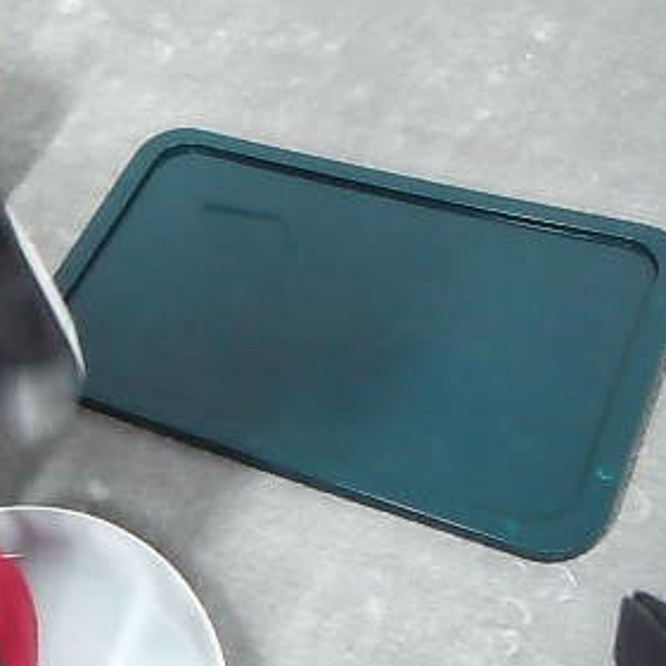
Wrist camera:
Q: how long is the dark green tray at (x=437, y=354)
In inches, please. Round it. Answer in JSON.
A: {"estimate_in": 10}
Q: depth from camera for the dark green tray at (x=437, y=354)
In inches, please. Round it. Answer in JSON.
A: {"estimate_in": 18}
